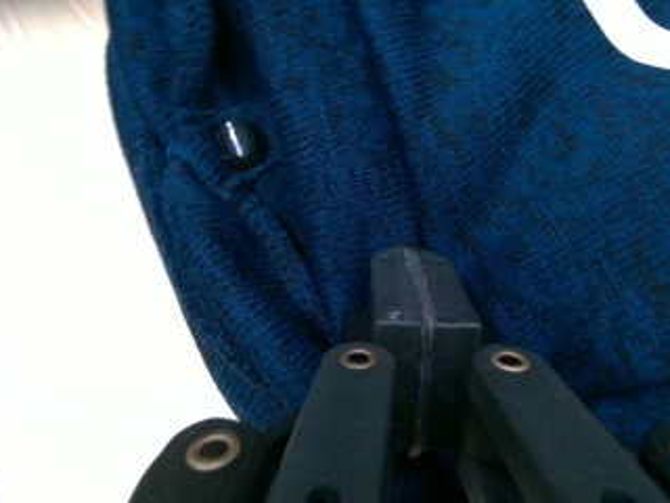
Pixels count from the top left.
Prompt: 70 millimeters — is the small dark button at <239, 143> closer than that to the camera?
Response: No.

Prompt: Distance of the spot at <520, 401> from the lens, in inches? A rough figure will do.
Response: 2 inches.

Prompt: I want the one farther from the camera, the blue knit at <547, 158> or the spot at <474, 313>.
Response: The blue knit at <547, 158>.

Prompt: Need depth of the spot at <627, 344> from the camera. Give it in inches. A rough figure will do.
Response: 3 inches.

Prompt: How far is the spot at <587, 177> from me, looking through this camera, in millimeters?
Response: 99 millimeters.

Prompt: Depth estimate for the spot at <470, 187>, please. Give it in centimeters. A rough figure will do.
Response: 11 centimeters.

